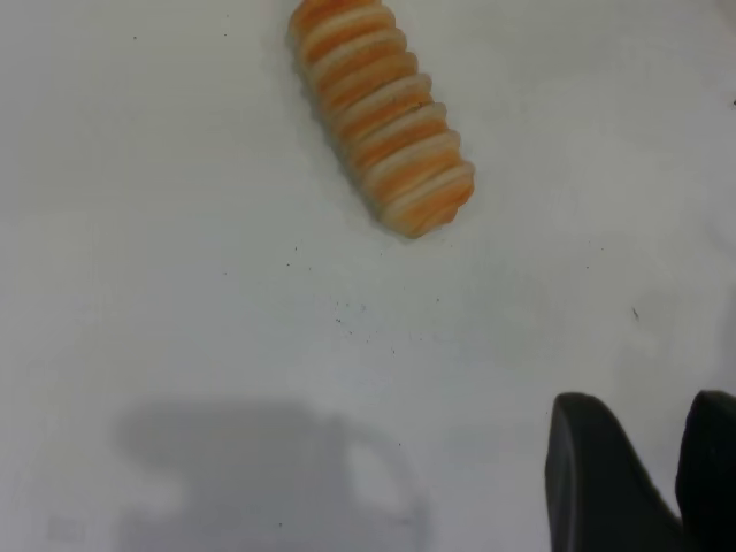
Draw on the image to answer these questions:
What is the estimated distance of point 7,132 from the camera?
379mm

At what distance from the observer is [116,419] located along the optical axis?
0.363 meters

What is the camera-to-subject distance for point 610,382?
416 millimetres

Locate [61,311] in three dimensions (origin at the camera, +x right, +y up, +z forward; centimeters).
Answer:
(-16.3, -1.4, 36.8)

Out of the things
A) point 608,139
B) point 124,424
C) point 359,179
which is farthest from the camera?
point 608,139

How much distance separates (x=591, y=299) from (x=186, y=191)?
0.243 meters

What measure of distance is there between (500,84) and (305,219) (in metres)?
0.150

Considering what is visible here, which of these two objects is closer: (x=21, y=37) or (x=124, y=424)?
(x=124, y=424)

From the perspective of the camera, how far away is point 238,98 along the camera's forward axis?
0.405 meters

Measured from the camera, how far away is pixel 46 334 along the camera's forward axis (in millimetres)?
365

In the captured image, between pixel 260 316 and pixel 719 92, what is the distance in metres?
0.330

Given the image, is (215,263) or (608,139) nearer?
(215,263)

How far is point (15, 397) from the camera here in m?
0.357

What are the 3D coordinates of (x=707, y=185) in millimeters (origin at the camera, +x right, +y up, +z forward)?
(210, 63, 450)

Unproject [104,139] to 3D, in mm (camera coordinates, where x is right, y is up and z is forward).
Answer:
(-148, 79, 387)

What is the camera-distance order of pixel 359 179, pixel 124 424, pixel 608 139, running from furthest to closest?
pixel 608 139 > pixel 359 179 > pixel 124 424

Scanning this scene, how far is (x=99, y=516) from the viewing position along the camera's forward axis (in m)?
0.354

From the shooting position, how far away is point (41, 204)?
376 millimetres

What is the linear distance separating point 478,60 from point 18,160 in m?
0.270

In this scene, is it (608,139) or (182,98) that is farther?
(608,139)

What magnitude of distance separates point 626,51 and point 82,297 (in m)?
0.361

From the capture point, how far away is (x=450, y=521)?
38.4cm

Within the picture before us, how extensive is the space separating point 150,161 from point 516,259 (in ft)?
0.710
